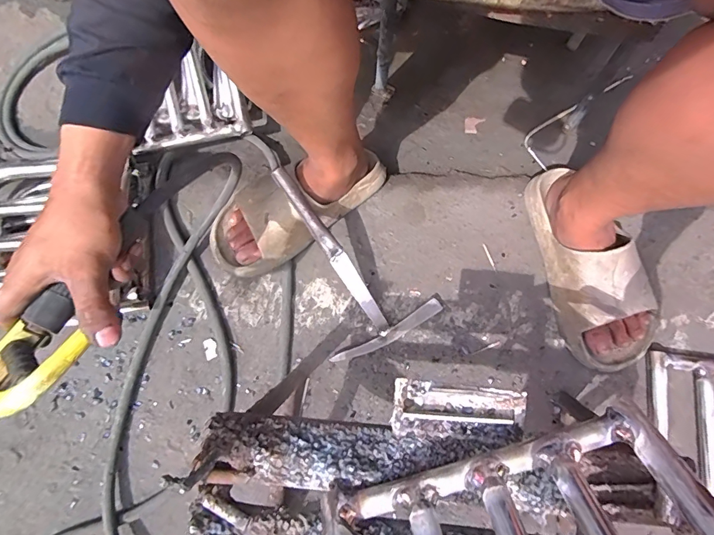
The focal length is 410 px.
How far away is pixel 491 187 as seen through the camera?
0.65 metres

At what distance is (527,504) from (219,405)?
430 millimetres

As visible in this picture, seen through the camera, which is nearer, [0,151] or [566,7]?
[566,7]

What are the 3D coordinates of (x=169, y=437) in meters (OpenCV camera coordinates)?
(-0.264, 0.240, 0.599)

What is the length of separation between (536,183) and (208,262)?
52.2 cm

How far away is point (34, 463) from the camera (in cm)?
61.1

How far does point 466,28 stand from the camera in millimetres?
772

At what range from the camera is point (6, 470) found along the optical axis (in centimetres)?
61.0

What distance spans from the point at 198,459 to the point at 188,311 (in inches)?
14.24

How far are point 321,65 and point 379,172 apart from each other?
33.1 centimetres

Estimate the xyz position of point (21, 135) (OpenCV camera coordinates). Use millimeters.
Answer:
(-629, -250, 794)

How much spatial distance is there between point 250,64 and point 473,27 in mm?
642

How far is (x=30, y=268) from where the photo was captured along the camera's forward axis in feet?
1.10

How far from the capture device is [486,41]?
0.77 m

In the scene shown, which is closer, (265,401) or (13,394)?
(13,394)

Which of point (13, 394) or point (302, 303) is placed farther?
point (302, 303)

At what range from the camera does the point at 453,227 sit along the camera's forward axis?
633 millimetres

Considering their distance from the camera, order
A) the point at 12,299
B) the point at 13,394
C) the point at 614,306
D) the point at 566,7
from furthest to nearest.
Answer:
1. the point at 614,306
2. the point at 566,7
3. the point at 12,299
4. the point at 13,394

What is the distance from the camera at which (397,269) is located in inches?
24.48

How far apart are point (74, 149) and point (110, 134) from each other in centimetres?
2.9

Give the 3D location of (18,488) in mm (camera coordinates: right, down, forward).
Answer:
(-471, 308, 605)

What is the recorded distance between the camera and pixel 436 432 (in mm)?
337

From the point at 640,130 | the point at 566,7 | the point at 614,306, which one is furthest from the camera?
the point at 614,306
